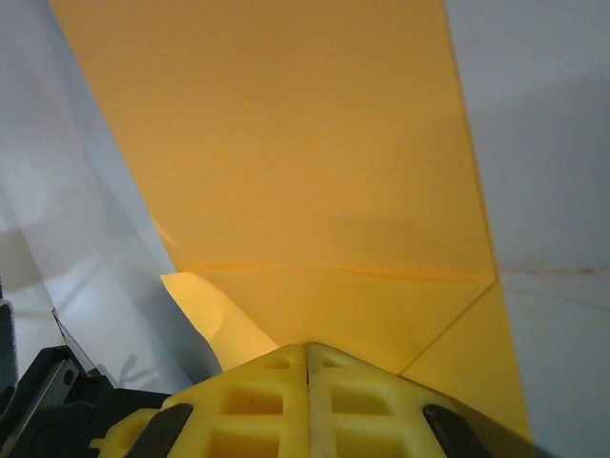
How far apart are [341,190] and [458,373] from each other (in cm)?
3.8

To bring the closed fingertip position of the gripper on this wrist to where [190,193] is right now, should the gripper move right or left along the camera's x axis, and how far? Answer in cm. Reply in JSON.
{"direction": "left", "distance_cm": 3.5}

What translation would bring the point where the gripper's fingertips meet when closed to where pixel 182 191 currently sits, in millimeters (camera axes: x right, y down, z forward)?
(-38, -45, 21)

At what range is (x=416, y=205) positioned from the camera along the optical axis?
0.059 m

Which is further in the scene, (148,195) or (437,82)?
(148,195)

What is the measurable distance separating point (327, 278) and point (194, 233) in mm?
56

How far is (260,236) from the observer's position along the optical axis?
0.094 m

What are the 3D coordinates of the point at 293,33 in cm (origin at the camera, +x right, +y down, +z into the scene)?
(-0.2, -3.3, 6.4)

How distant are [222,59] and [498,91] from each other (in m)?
0.057

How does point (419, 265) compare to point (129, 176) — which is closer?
point (419, 265)

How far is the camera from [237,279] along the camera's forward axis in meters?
0.109

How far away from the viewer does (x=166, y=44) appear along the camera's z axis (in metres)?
0.092

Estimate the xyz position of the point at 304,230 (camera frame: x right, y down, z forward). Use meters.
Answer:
(0.000, 0.000, 0.081)

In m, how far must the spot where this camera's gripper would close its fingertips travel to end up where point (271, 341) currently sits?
0.017

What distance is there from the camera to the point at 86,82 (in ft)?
0.465

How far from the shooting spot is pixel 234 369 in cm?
7.7

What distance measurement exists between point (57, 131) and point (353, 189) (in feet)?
0.652

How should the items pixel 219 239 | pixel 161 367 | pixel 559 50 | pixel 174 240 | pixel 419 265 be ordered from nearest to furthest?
1. pixel 559 50
2. pixel 419 265
3. pixel 219 239
4. pixel 174 240
5. pixel 161 367

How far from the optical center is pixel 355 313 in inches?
3.10

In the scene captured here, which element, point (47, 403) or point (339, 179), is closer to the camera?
point (339, 179)

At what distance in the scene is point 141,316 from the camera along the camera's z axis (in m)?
0.210

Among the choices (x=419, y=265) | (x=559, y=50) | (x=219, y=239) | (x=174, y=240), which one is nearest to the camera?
(x=559, y=50)

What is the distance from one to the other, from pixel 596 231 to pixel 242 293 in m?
0.087

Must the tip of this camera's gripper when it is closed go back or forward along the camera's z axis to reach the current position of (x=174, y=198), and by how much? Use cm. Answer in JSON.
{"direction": "forward", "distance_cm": 2.7}

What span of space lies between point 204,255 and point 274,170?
5.2 centimetres

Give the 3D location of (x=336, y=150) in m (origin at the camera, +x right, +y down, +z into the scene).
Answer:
(0.006, -0.014, 0.066)

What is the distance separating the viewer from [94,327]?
0.355 meters
